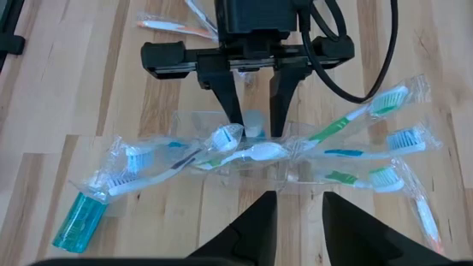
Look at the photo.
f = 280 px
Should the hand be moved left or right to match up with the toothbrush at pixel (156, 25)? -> Left.
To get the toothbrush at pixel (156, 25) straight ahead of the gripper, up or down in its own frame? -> Up.
